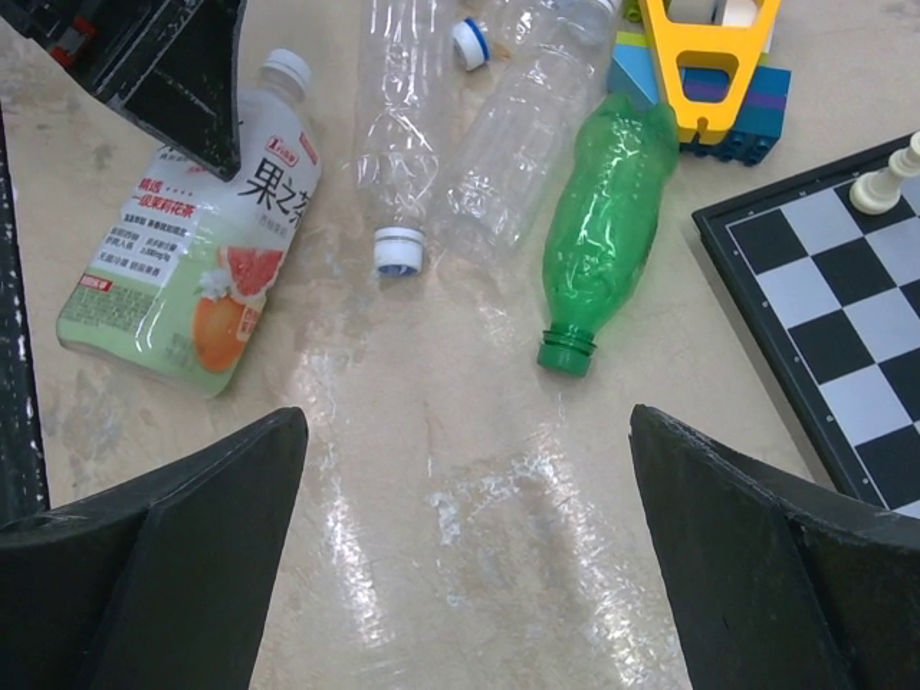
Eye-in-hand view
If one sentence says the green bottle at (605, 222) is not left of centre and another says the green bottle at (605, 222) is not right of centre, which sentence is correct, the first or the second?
the first
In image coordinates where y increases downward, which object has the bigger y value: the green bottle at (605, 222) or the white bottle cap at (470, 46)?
the green bottle
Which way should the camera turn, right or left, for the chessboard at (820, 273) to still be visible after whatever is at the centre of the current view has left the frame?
right
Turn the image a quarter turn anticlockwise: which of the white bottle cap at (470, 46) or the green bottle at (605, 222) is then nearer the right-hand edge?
the green bottle
